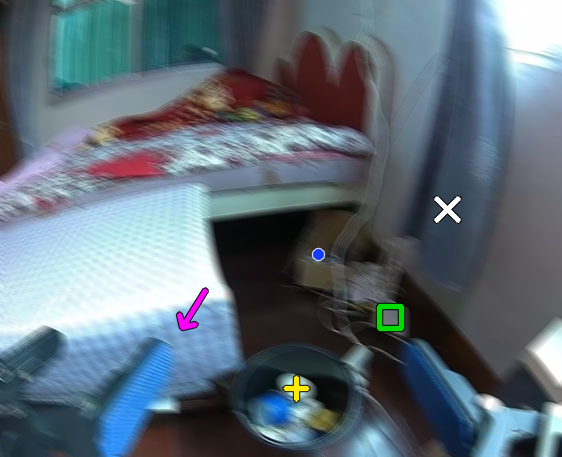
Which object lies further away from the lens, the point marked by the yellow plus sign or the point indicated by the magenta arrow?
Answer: The point marked by the yellow plus sign is more distant.
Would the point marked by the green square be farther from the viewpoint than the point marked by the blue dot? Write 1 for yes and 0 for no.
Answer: 0
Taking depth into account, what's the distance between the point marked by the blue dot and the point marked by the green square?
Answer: My estimate is 403 millimeters.
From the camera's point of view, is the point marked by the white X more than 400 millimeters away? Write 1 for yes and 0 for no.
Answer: 1
